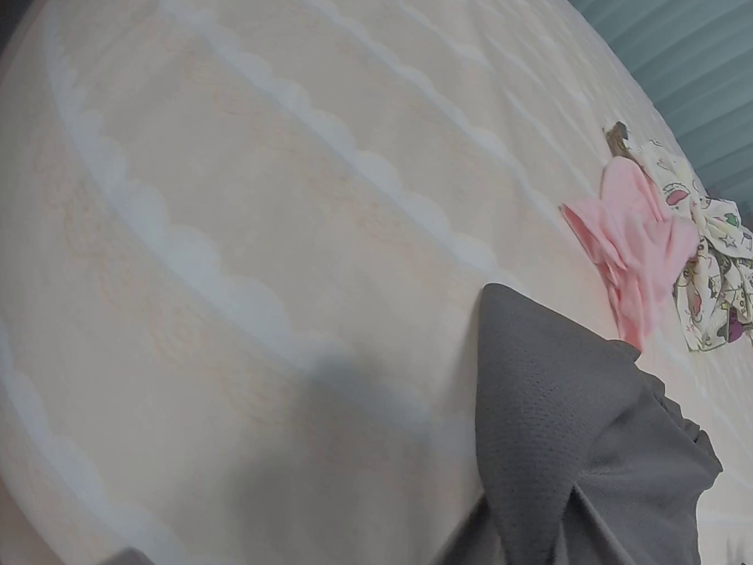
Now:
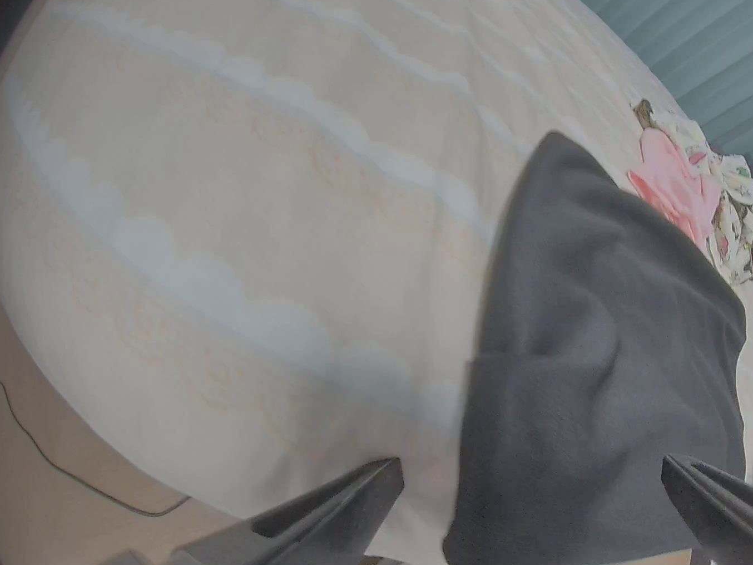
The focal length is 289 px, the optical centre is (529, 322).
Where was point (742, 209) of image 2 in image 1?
[725, 262]
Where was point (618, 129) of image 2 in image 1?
[570, 152]
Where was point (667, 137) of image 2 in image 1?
[640, 169]
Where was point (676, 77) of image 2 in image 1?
[681, 115]
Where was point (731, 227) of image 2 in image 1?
[707, 283]
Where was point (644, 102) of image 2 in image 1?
[619, 126]
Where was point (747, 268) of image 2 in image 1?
[722, 332]
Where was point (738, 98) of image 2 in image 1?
[742, 144]
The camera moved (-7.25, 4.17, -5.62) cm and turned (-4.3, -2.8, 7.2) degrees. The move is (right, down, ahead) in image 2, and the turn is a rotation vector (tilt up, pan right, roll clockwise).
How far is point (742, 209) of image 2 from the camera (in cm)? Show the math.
Same point in image 1: (725, 262)
Lens distortion: too large to triangulate
Estimated depth ≈ 40.8 cm
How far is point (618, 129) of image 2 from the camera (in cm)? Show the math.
Same point in image 1: (570, 152)
Lens distortion: too large to triangulate
Estimated depth ≈ 28.5 cm
